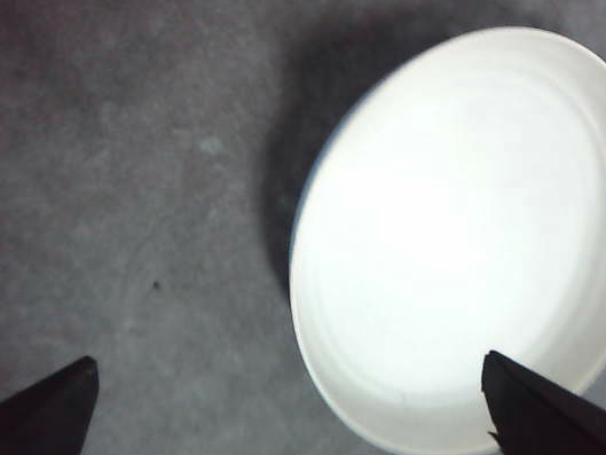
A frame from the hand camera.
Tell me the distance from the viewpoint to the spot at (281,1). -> Roughly 228mm.
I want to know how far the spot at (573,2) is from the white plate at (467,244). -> Roughly 131mm.
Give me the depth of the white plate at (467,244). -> Roughly 270mm.
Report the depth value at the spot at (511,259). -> Roughly 279mm.
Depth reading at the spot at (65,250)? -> Roughly 225mm.
